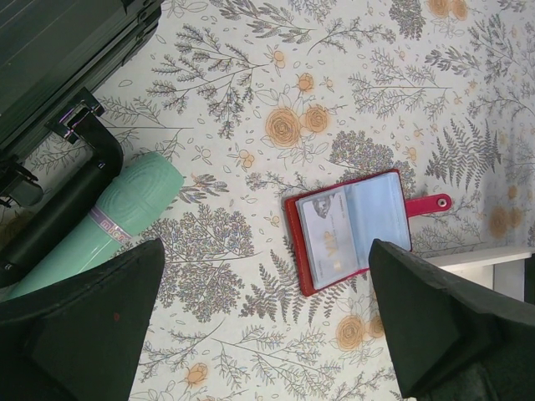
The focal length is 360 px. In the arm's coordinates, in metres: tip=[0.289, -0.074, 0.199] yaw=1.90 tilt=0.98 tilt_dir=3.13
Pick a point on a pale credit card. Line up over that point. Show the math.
Pale credit card: pixel (325, 210)
Going straight down, the gripper lands at: (178, 230)
Error right in the picture ≈ 0.148 m
Error up in the picture ≈ 0.018 m
Picture right, in the arm's axes = (cos(yaw), sin(yaw)) = (cos(1.90), sin(1.90)) = (-0.323, 0.946)
Picture up, in the arm's axes = (-sin(yaw), cos(yaw)) = (-0.946, -0.323)
Move = error right * picture right + error up * picture up = 0.148 * (-0.323, 0.946) + 0.018 * (-0.946, -0.323) = (-0.065, 0.134) m
New position = tip + move = (0.289, -0.074) + (-0.065, 0.134) = (0.224, 0.060) m
Length of the move = sqrt((-0.065)^2 + 0.134^2) = 0.149 m
Lined up before moving (within 0.02 m)? 0.149 >= 0.02, so no
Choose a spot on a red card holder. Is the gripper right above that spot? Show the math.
Red card holder: pixel (433, 204)
Going straight down, the gripper lands at: (178, 230)
Error right in the picture ≈ 0.299 m
Error up in the picture ≈ 0.027 m
Picture right, in the arm's axes = (cos(yaw), sin(yaw)) = (cos(1.90), sin(1.90)) = (-0.323, 0.946)
Picture up, in the arm's axes = (-sin(yaw), cos(yaw)) = (-0.946, -0.323)
Move = error right * picture right + error up * picture up = 0.299 * (-0.323, 0.946) + 0.027 * (-0.946, -0.323) = (-0.122, 0.274) m
New position = tip + move = (0.289, -0.074) + (-0.122, 0.274) = (0.167, 0.200) m
Length of the move = sqrt((-0.122)^2 + 0.274^2) = 0.300 m
Lined up (within 0.02 m)? 0.300 >= 0.02, so no
